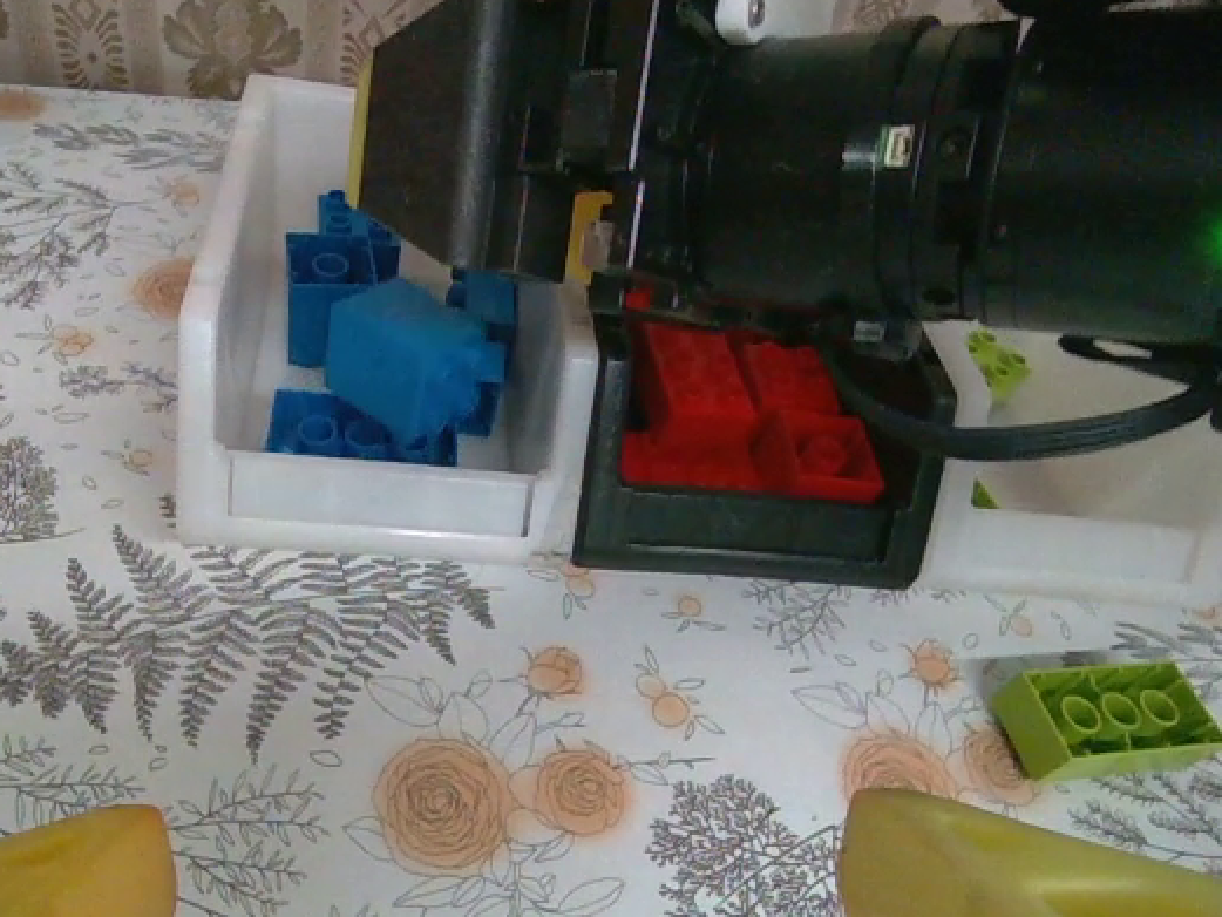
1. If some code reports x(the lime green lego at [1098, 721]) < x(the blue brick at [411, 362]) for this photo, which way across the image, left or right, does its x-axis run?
Left.
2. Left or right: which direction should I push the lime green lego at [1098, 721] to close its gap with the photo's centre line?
Left.
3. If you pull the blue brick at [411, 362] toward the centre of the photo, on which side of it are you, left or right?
Right.
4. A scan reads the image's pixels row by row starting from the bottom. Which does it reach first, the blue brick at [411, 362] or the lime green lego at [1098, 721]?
The lime green lego.
